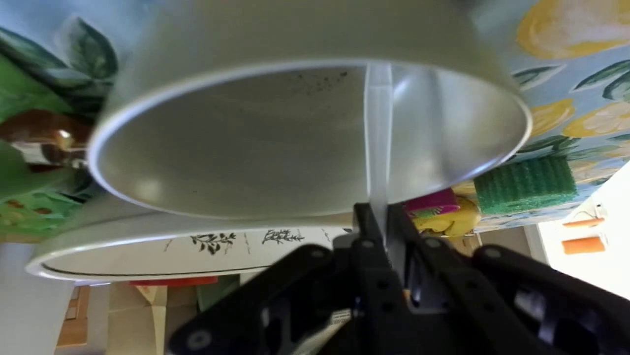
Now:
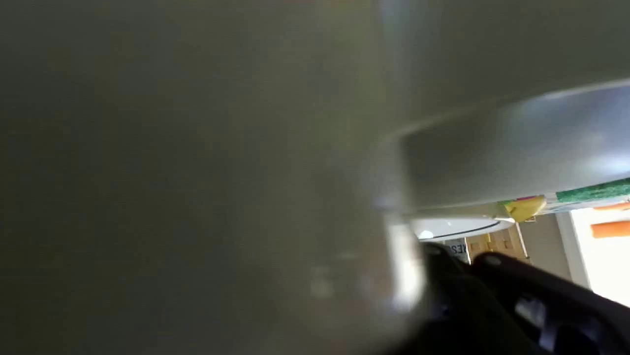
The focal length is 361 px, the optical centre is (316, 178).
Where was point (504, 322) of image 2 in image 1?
on the gripper
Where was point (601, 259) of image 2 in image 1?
hidden
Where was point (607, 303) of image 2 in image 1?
on the gripper
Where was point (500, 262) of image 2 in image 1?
on the gripper
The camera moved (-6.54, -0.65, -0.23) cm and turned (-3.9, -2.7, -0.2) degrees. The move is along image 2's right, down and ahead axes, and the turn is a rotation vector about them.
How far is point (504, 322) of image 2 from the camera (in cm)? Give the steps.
Match in image 1: it moves with the camera, so can't triangulate
Depth: about 8.0 cm
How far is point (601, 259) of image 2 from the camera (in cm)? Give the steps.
Match in image 1: hidden, so can't triangulate
Depth: about 261.5 cm
